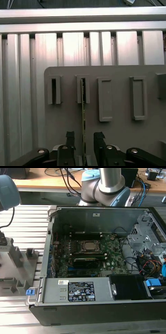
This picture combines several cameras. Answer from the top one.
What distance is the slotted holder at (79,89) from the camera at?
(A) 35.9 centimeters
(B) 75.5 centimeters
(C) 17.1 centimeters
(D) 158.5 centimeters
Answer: C
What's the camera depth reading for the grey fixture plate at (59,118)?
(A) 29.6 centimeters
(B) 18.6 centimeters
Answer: B
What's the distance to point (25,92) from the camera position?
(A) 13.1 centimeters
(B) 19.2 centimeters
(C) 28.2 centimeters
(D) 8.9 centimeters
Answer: B
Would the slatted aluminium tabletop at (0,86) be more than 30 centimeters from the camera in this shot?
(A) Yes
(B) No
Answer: B
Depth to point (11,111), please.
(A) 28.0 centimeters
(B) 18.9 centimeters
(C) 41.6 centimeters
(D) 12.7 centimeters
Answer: B
